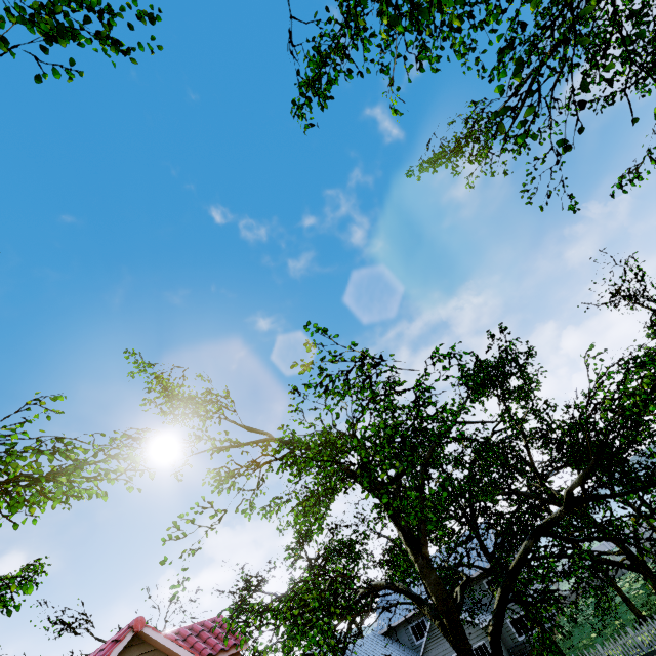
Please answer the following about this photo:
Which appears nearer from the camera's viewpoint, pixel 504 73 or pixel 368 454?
pixel 504 73

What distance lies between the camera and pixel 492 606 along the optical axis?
2970cm

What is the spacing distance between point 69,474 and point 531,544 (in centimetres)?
1090

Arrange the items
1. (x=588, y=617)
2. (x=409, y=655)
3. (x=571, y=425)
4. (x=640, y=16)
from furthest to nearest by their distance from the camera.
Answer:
(x=409, y=655), (x=588, y=617), (x=640, y=16), (x=571, y=425)

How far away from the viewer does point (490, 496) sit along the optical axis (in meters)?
12.3

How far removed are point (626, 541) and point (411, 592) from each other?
16.9 feet

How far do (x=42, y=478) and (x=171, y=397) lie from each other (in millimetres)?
3212

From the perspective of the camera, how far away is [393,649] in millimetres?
31172

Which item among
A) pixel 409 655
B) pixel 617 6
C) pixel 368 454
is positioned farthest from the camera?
pixel 409 655

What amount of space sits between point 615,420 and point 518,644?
113 ft

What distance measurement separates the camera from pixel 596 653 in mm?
21000

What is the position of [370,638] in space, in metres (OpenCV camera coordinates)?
(4.18, 30.49, 32.25)

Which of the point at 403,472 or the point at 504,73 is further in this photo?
the point at 403,472

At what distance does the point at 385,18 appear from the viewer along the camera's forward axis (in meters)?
3.84

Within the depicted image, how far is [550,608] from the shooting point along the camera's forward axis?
8039mm

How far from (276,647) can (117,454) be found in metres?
5.58

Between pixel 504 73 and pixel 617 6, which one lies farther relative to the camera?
pixel 617 6

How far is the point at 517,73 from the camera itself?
300 cm

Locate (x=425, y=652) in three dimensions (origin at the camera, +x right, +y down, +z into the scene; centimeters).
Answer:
(859, 2847, 2878)

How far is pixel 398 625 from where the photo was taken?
33.1 m

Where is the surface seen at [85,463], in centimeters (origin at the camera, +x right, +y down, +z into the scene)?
(-644, 361, 871)

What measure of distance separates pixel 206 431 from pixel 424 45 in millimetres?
9558

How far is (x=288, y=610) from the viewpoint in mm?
6973
